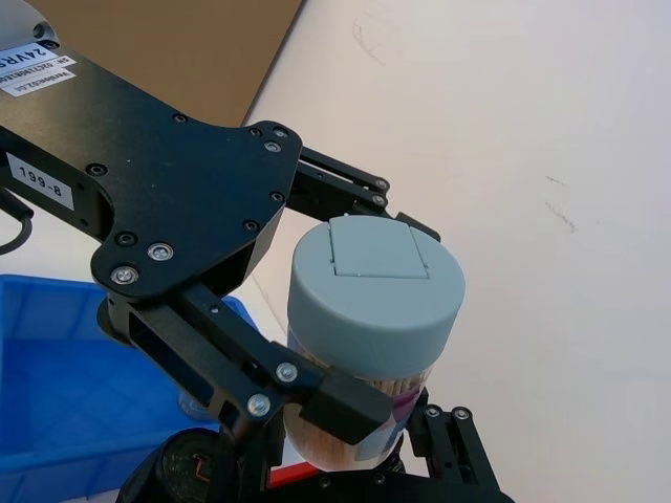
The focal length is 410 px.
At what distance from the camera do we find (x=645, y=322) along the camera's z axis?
1.016ft

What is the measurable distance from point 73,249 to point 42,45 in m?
0.449

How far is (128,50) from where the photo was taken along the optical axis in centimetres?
61.6

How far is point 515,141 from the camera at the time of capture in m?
0.404

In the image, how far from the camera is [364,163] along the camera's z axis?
0.543m

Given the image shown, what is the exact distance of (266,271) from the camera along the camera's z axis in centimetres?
66.0

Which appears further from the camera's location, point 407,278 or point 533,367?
point 533,367

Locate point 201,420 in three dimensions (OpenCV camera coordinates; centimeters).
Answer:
(-13.0, 16.7, 40.6)

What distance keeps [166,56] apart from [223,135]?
0.625 metres

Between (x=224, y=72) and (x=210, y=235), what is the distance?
2.233ft

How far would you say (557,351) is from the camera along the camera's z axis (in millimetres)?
350

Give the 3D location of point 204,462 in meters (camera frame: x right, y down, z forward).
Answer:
(-0.063, 0.104, 0.202)

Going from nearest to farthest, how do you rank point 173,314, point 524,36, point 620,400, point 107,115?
point 173,314 < point 107,115 < point 620,400 < point 524,36

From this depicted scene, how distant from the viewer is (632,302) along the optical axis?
12.50 inches

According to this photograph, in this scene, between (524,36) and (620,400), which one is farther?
(524,36)

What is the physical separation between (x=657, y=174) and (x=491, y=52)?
210 millimetres

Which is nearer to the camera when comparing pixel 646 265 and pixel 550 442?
pixel 646 265

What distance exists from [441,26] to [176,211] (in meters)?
0.489

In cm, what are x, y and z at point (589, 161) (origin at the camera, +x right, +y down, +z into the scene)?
(22.2, -7.8, 35.5)

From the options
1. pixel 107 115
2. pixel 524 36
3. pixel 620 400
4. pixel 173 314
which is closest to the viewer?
pixel 173 314

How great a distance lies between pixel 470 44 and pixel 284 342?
0.444m

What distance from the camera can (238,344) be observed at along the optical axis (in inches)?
3.65

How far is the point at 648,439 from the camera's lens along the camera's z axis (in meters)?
0.299
